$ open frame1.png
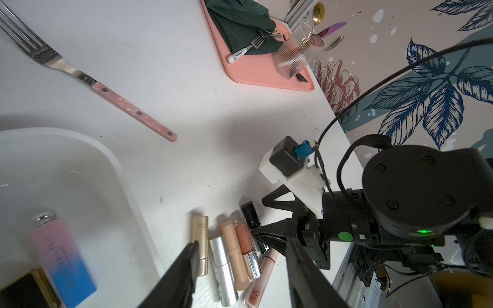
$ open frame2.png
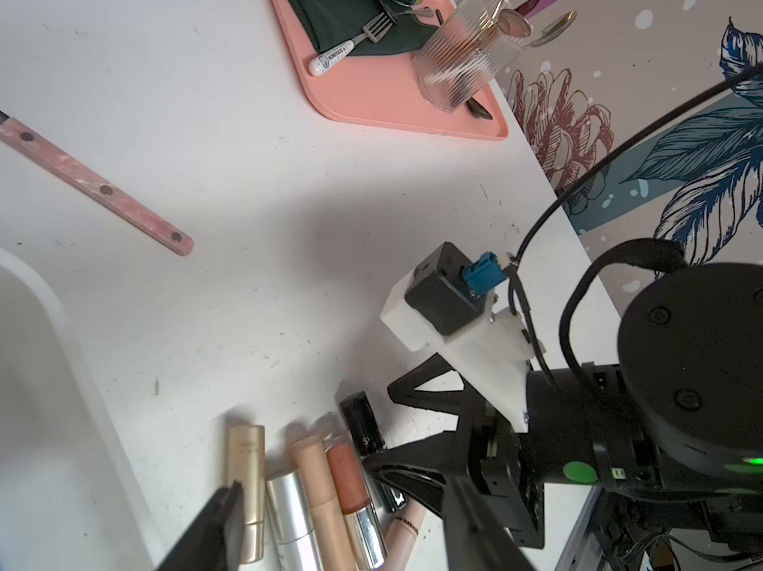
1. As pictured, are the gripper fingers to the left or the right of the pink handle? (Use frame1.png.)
right
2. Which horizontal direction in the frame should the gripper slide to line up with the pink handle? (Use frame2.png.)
left
